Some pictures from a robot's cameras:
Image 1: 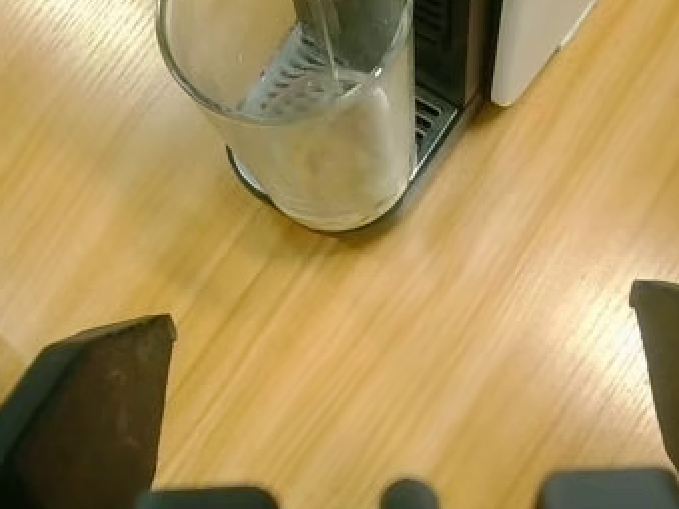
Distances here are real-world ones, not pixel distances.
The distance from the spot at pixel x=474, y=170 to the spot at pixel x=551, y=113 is two inches.
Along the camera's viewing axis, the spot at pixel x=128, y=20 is thirteen inches out.
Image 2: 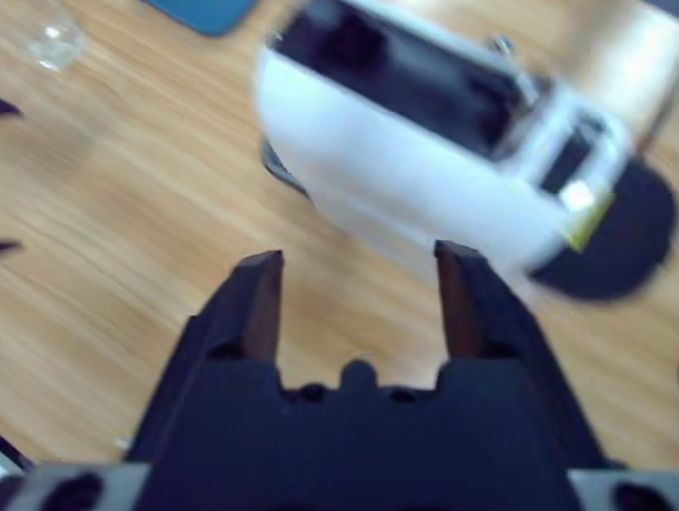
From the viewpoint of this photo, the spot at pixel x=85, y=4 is twenty inches away.
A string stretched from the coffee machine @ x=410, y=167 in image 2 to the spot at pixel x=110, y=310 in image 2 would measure fifteen inches.
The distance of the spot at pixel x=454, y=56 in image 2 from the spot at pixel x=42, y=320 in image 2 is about nineteen inches.
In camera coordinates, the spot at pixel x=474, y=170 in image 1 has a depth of eleven inches.
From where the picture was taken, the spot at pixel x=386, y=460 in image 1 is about nine inches away.
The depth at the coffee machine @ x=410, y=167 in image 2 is eight inches.
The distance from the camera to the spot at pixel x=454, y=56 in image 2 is eight inches.
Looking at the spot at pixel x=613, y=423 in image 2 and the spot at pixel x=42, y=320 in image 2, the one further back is the spot at pixel x=42, y=320 in image 2.
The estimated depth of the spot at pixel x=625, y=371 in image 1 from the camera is nine inches.
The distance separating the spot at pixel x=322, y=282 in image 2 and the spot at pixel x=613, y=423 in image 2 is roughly thirteen inches.
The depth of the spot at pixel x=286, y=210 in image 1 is ten inches.
